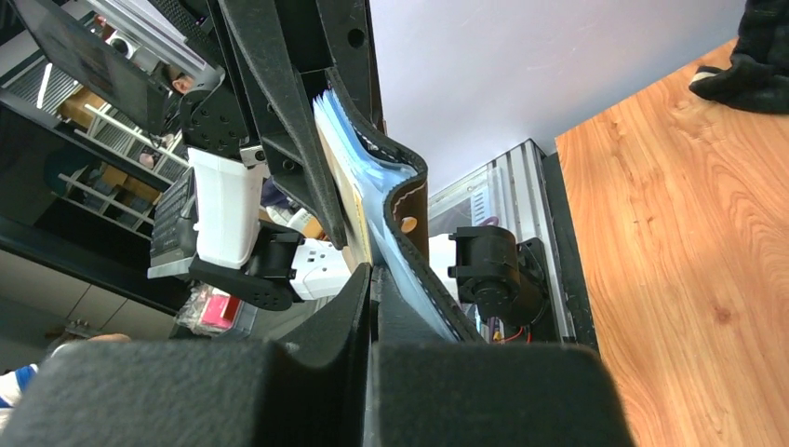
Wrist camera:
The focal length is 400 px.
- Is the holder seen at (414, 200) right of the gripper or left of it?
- Right.
